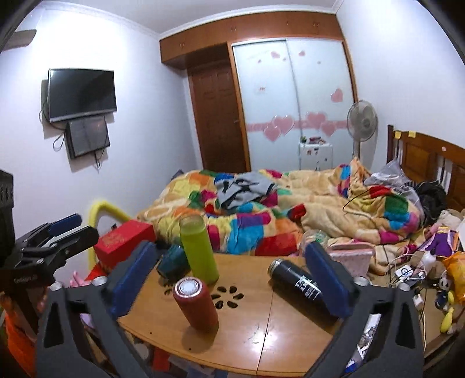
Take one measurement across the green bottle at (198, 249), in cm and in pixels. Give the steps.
True span ≈ 6.1 cm
Endpoints: (185, 253), (211, 246)
Span in the image = sqrt((211 - 185)^2 + (253 - 246)^2) = 27 px
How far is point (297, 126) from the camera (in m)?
2.030
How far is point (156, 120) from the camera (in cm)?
204.0
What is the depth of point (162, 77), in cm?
207.2
